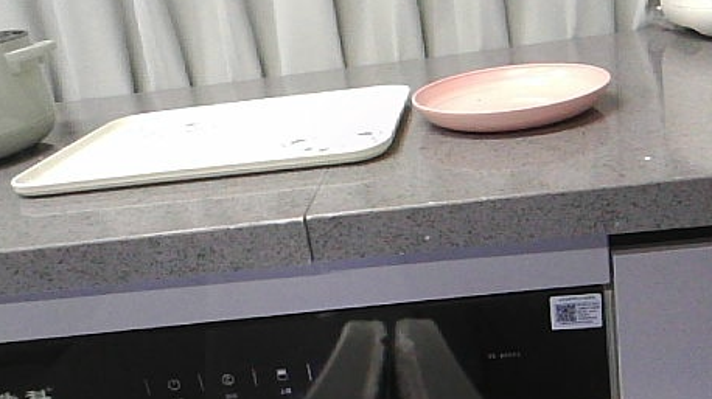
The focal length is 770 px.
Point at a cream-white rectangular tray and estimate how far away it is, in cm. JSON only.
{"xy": [366, 128], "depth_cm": 79.6}
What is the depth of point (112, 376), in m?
0.668
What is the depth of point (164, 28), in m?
1.203
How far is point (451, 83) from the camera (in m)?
0.854
